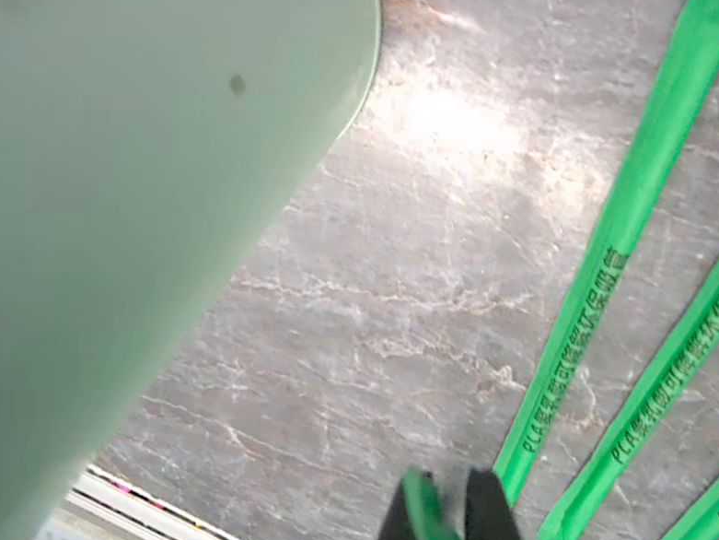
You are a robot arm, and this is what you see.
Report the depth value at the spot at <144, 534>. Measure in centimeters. Roughly 40.2 cm
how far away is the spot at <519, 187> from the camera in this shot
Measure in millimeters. Roughly 165 mm
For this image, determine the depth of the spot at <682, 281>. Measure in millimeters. Roughly 164 mm
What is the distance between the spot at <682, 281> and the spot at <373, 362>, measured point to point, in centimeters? Roughly 11.1 cm
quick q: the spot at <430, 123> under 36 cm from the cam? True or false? True
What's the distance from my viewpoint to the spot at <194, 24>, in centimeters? Roughly 9.4 cm
